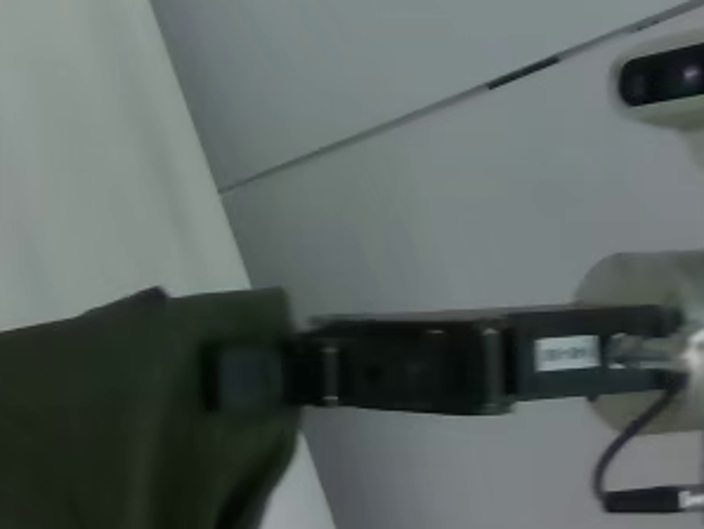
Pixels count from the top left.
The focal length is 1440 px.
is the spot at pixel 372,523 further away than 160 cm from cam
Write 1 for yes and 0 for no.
0
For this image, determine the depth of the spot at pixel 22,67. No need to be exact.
62 cm
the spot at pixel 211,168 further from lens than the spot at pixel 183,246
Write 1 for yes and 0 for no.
1
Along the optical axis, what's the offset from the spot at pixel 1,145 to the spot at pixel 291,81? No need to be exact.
26 cm
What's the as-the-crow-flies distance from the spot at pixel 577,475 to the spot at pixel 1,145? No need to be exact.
40 cm
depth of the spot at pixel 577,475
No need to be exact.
82 cm
